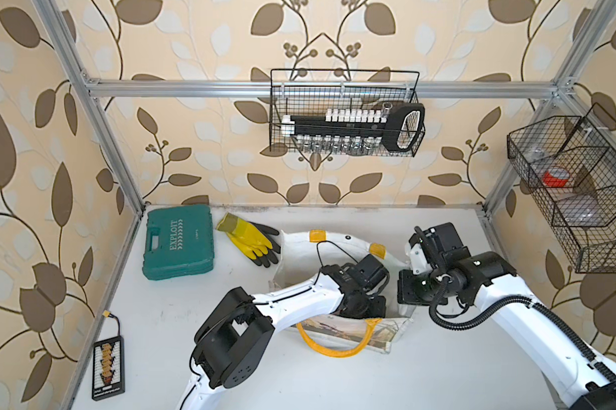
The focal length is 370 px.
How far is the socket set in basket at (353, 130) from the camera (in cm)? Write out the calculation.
Actual size ≈ 10.4 cm
Opposite edges: (353, 108), (353, 152)
Size in pixels = 152 − 108 = 44 px
Depth = focal length × actual size ÷ size in pixels = 370 × 10.4 ÷ 44 = 87.5 cm
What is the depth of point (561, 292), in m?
0.950
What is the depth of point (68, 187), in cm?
91.7
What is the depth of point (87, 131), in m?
0.992
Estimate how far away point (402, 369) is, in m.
0.885
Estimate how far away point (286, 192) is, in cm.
122.6
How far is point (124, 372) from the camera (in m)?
0.884
